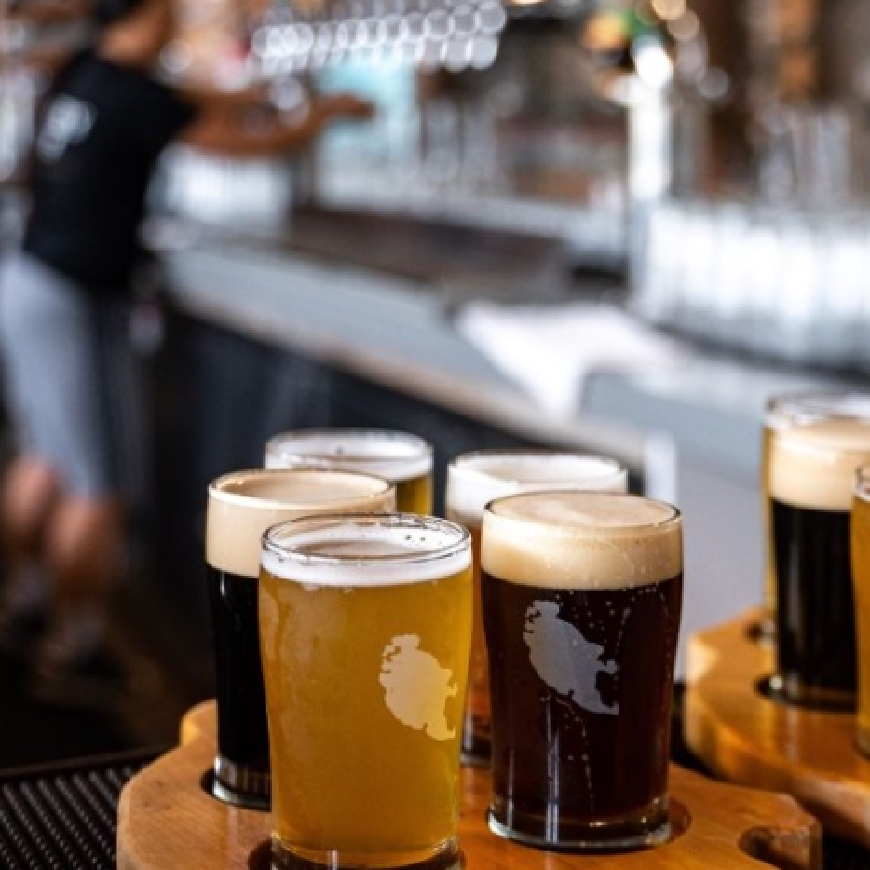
<question>Give me the direct distance from the dark stout beer glass at (582, 666) to the beer tasting glass at (366, 699).</question>
<answer>68 mm</answer>
<question>How far does the camera sit from point (410, 788)?</question>
<answer>960 mm</answer>
<question>the camera and the dark stout beer glass at (582, 666) less than 2000 mm apart?</question>
<answer>yes</answer>
<question>Camera distance of the beer tasting glass at (366, 699)?</question>
<answer>953 mm</answer>
<question>What distance is point (634, 720) from the camera at?</question>
<answer>987 mm</answer>
